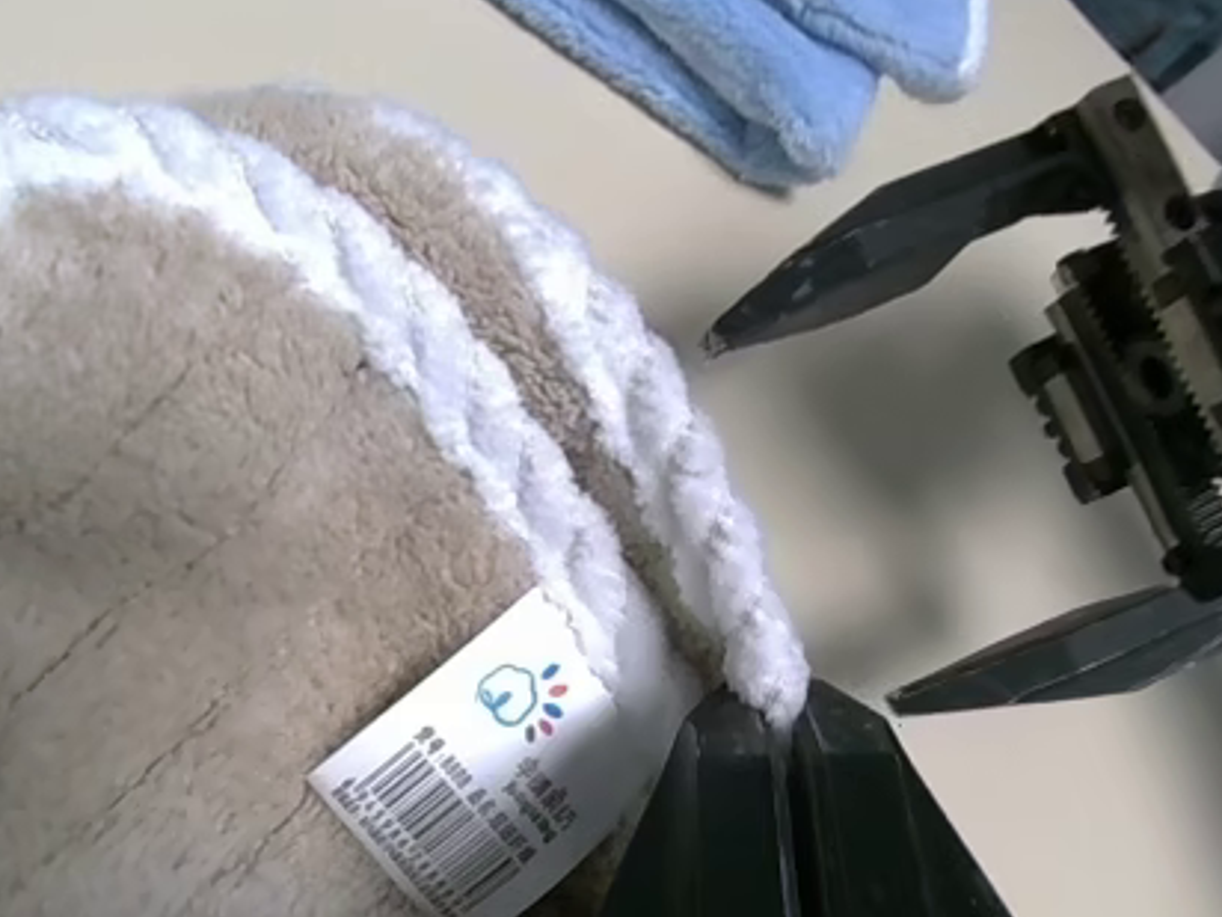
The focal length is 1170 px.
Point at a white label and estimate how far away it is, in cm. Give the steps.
Pixel: (479, 796)
Endpoints: (387, 866), (602, 688)
Size in the image = √((602 - 387)² + (866 - 688)²) = 279 px
Actual size ≈ 3.0 cm
Depth = focal length · actual size / size in the image = 1170 · 3.0 / 279 = 12.6 cm
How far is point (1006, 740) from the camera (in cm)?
29.6
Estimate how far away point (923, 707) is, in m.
0.205
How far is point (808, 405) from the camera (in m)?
0.306
